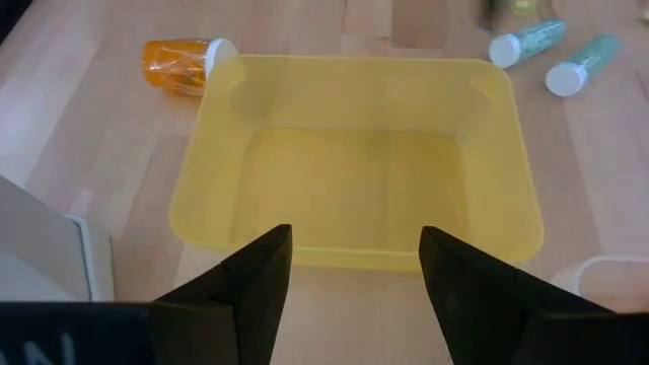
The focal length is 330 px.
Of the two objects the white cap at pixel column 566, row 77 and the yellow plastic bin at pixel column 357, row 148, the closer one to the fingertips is the yellow plastic bin.
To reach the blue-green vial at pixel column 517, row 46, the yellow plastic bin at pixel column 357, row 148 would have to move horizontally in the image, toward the right.
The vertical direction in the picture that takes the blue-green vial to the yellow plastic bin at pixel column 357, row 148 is down.
